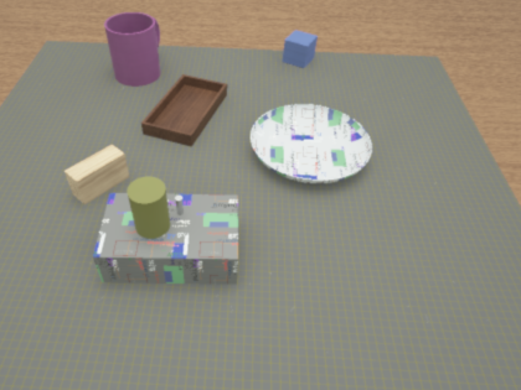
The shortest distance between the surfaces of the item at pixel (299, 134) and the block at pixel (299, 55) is 15.8cm.
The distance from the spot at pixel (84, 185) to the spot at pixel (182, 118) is 22.3cm.
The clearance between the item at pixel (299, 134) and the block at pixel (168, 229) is 9.5cm.
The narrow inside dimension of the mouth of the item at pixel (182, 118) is 7.7cm.
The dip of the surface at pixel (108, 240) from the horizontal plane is 0°.
